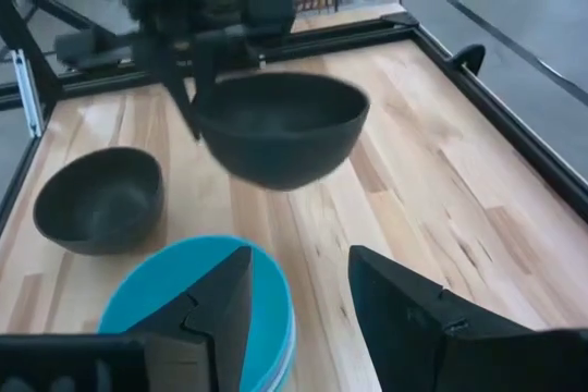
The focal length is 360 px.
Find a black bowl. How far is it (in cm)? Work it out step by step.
Location: (99, 201)
Endpoints: (36, 200), (162, 200)
Size in the image = 162 - 36 = 126 px
Physical size ≈ 15.0 cm
Distance from the camera = focal length × physical size / size in the image = 360 × 15.0 / 126 = 42.9 cm
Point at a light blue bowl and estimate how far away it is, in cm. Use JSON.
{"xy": [164, 276], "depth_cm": 31.8}
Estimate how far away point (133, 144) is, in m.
0.58
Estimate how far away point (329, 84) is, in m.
0.32
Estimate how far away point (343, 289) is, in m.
0.38
